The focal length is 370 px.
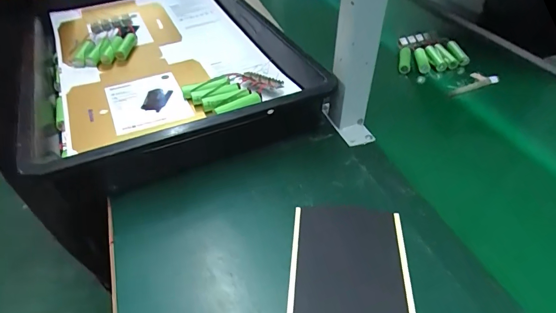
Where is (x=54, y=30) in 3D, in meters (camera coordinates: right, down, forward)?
(-0.448, -0.253, 0.748)

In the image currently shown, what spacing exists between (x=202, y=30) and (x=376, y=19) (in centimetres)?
42.7

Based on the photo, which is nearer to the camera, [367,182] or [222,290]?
[222,290]

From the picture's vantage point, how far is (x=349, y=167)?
1.480 ft

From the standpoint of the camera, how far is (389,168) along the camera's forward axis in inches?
18.22

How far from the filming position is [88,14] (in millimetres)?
750

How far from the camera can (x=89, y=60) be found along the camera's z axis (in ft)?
1.980

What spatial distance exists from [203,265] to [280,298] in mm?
82

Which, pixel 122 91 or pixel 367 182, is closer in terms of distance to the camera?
pixel 367 182

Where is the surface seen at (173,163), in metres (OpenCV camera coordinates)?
(-0.119, 0.008, 0.424)

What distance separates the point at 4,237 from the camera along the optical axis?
1.349 meters

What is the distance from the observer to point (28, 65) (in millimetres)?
558

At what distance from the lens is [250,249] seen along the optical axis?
362 millimetres

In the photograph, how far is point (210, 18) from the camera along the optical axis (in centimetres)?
65.7

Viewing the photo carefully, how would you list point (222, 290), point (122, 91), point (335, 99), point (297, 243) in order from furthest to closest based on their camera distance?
1. point (122, 91)
2. point (335, 99)
3. point (297, 243)
4. point (222, 290)

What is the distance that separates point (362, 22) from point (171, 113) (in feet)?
0.889

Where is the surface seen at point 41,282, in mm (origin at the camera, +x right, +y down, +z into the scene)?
(-778, 413, 1225)

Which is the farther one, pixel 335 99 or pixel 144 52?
pixel 144 52

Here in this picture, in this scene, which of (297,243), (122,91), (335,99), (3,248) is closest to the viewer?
(297,243)

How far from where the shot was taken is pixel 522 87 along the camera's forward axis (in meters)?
0.601

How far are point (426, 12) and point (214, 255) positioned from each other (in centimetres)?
86.3

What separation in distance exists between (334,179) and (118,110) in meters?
0.309

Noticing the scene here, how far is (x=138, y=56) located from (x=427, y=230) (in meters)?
0.523
